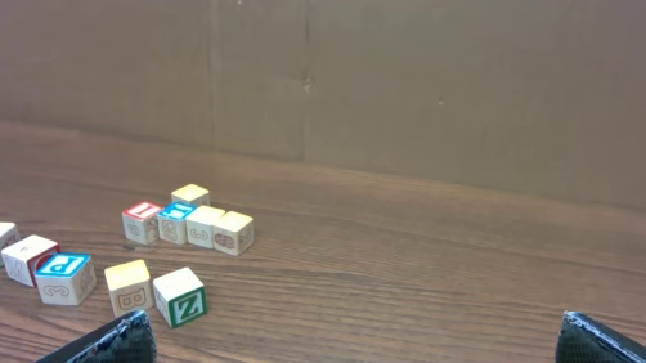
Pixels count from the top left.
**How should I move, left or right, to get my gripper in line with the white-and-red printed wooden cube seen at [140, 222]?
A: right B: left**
B

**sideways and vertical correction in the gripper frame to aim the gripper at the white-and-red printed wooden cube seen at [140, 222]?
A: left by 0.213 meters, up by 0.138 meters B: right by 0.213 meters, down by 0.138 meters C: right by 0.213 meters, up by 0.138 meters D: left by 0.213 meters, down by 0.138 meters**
D

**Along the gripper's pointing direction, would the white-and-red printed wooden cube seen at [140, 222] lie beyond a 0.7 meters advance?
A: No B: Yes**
A

